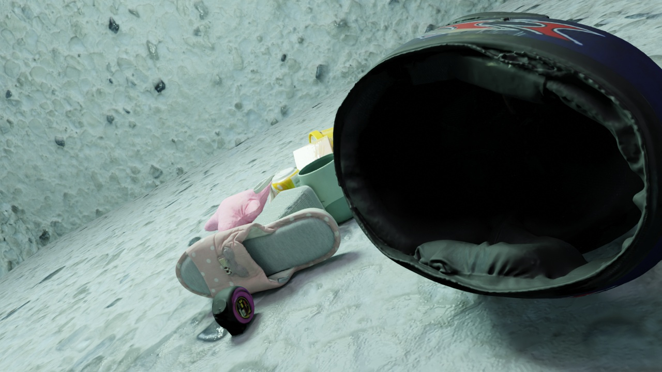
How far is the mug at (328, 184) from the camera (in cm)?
84.3
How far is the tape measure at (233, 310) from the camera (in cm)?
64.8
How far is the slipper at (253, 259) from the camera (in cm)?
71.1
